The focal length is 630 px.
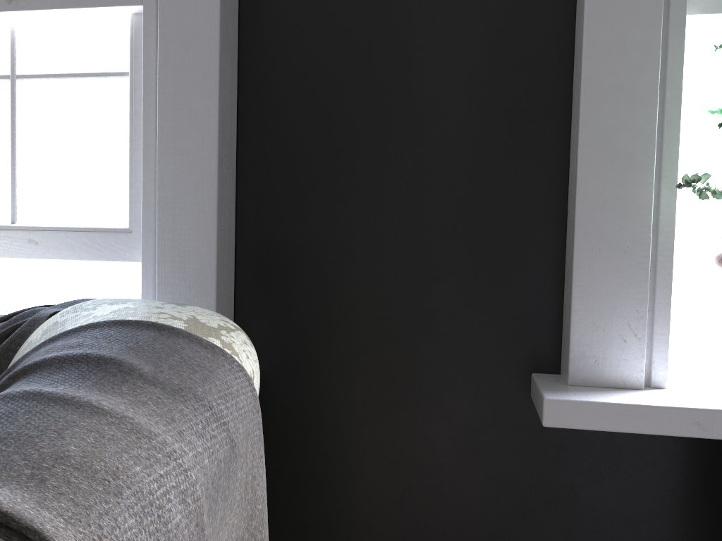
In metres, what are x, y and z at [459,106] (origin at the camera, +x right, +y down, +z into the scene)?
(0.27, -0.48, 1.71)

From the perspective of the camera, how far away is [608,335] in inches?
60.4

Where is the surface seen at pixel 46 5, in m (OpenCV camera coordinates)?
(-0.90, -0.79, 1.79)

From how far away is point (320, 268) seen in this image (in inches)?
70.8

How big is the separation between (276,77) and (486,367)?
3.32 feet

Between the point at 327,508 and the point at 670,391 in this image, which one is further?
the point at 327,508

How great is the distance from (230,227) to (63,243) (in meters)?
0.53

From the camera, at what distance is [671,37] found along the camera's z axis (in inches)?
59.2

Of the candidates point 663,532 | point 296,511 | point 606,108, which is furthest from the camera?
point 296,511

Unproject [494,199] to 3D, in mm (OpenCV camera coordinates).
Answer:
(364, -227, 1703)

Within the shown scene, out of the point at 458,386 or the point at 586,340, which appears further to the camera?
the point at 458,386

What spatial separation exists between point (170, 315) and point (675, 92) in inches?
51.1

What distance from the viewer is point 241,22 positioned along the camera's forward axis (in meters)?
1.80

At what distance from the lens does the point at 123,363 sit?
0.71 metres

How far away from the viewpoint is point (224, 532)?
72 centimetres

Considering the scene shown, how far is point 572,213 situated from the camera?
5.20 feet

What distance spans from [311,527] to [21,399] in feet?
4.47

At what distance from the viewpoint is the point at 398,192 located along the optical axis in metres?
1.75

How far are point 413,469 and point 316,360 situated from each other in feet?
1.36

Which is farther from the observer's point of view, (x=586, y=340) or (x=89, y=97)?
(x=89, y=97)

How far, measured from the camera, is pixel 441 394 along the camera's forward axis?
175 centimetres

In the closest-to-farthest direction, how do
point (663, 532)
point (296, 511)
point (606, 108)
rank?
1. point (606, 108)
2. point (663, 532)
3. point (296, 511)

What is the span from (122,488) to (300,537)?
143 cm
